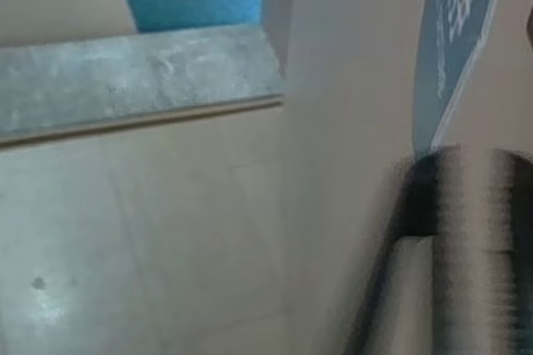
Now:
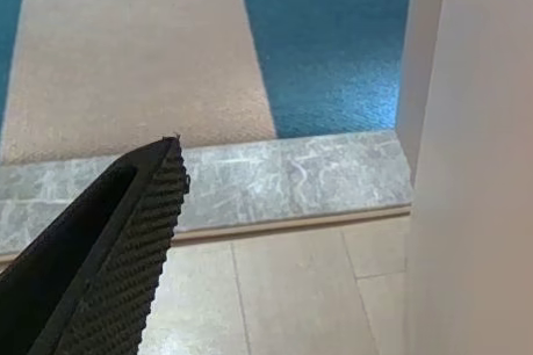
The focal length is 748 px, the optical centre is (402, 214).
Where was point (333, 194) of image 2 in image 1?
[203, 87]
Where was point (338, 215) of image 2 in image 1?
[210, 106]
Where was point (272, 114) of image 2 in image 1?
[130, 9]
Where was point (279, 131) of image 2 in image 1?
[139, 26]
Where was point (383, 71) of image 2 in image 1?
out of view
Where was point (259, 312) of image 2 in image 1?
[136, 203]
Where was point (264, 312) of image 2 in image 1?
[141, 203]
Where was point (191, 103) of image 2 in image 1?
out of view
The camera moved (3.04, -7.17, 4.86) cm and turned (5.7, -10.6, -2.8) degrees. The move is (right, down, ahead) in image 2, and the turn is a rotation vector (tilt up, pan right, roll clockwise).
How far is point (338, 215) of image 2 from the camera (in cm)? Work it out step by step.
Same point in image 1: (210, 106)
Lens distortion: small
Corrected for the turn = (210, 106) rotated by (-5.7, 10.6, 2.8) degrees = (357, 178)
Parallax in y = 178 - 215 = -37 px
Pixels from centre = 178 - 214 = -36 px
Depth = (focal length × move down - pixels from centre × move ahead) / parallax = (748 × (-7.17) - (-36) × 4.86) / (-37) = (-5363.16 - (-174.96)) / (-37) = -5188.2 / (-37) = 140.2 cm
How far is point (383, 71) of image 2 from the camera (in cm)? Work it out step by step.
Same point in image 1: out of view, so can't triangulate
Depth ≈ 176.4 cm
